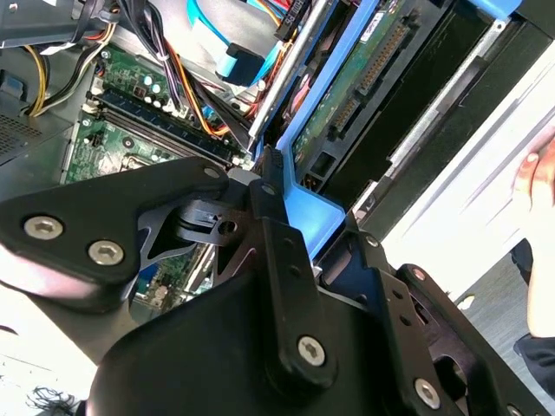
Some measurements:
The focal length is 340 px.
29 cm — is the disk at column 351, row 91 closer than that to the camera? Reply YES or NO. YES
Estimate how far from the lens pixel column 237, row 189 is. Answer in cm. 11.7
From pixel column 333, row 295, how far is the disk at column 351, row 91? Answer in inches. 3.3
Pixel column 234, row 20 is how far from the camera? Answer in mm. 314
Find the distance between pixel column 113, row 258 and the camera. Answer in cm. 6.5
